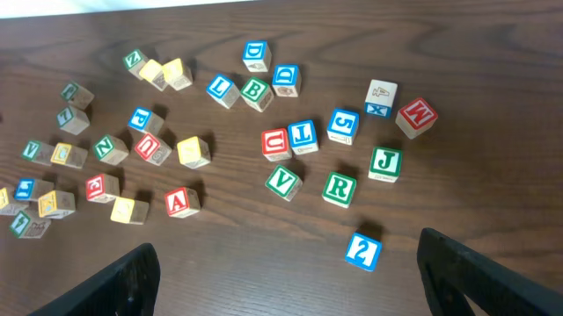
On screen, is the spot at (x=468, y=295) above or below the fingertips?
In the camera image, the spot at (x=468, y=295) is below the fingertips.
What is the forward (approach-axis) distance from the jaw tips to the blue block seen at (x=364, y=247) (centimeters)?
The forward offset of the blue block seen at (x=364, y=247) from the gripper's fingertips along the tool axis is 15.1 cm.
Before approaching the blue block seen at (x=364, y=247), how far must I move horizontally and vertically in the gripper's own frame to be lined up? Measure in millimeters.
To line the gripper up with the blue block seen at (x=364, y=247) in its own frame, it should move 85 mm to the right and 131 mm down.
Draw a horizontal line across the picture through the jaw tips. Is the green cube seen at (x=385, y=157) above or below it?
In the picture, the green cube seen at (x=385, y=157) is above the jaw tips.
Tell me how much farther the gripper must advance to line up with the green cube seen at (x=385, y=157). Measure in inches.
Looking down the gripper's axis, the fingertips are behind the green cube seen at (x=385, y=157) by 8.2 in.
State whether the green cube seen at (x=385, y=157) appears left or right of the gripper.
From the hand's current position, the green cube seen at (x=385, y=157) is to the right.
